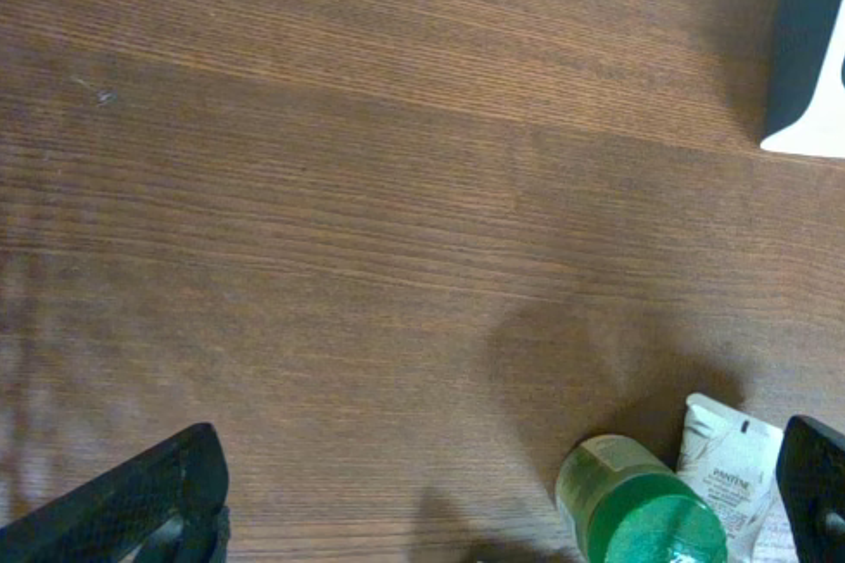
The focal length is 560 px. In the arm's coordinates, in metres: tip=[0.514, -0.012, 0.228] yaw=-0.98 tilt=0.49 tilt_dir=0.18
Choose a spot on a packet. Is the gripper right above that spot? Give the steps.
Packet: at (730, 442)
Going straight down, the gripper lands at: (422, 305)
Gap right in the picture ~ 0.198 m
Gap up in the picture ~ -0.092 m
Picture right, in the arm's axes = (cos(yaw), sin(yaw)) = (cos(-0.98), sin(-0.98)) = (0.557, -0.830)
Picture up, in the arm's axes = (-sin(yaw), cos(yaw)) = (0.830, 0.557)
Move = gap right * picture right + gap up * picture up = 0.198 * (0.557, -0.830) + (-0.092) * (0.830, 0.557) = (0.034, -0.216) m
Goal = tip + move = (0.514, -0.012) + (0.034, -0.216) = (0.548, -0.228) m
Distance to move = sqrt(0.034**2 + (-0.216)**2) = 0.219 m
Lined up (within 0.02 m)? 0.219 >= 0.02, so no
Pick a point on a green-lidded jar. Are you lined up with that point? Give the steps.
Green-lidded jar: at (636, 517)
Going straight down, the gripper lands at: (422, 305)
Gap right in the picture ~ 0.098 m
Gap up in the picture ~ -0.096 m
Picture right, in the arm's axes = (cos(yaw), sin(yaw)) = (cos(-0.98), sin(-0.98)) = (0.557, -0.830)
Picture up, in the arm's axes = (-sin(yaw), cos(yaw)) = (0.830, 0.557)
Move = gap right * picture right + gap up * picture up = 0.098 * (0.557, -0.830) + (-0.096) * (0.830, 0.557) = (-0.025, -0.135) m
Goal = tip + move = (0.514, -0.012) + (-0.025, -0.135) = (0.489, -0.147) m
Distance to move = sqrt((-0.025)**2 + (-0.135)**2) = 0.137 m
Lined up (within 0.02 m)? 0.137 >= 0.02, so no
